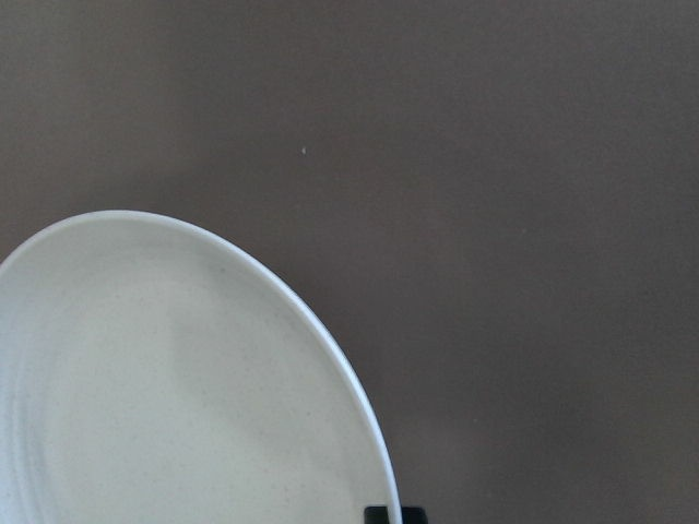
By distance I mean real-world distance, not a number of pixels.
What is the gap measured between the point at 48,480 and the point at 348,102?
21.2 cm

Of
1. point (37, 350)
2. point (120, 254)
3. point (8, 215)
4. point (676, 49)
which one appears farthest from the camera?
point (8, 215)

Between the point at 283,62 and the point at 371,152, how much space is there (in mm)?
51

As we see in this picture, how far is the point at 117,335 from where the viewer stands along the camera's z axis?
0.20m

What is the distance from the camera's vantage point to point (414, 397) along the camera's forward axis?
193 mm

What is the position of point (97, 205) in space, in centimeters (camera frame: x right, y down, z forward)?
(-11.5, -2.5, 23.0)

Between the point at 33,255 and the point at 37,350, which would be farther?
the point at 37,350

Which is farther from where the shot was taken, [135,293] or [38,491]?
[38,491]

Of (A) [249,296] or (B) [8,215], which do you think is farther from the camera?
(B) [8,215]

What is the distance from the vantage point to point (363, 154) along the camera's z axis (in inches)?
7.52

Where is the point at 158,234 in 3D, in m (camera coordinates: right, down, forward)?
(-0.069, -0.009, 0.182)

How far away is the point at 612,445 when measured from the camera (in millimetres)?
173

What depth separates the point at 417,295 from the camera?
189mm

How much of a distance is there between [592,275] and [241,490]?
0.15m

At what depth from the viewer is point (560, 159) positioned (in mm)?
170

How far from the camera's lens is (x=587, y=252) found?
0.559ft

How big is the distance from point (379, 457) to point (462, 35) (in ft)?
0.49

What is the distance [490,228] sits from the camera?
179 millimetres

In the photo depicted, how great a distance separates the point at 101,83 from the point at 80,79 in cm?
1.2

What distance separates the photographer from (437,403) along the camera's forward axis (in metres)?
0.19

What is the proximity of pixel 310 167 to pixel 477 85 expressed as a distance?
68mm

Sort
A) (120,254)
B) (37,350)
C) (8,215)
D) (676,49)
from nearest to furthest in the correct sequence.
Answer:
(676,49)
(120,254)
(37,350)
(8,215)

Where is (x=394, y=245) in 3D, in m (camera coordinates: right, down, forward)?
(0.017, -0.006, 0.190)
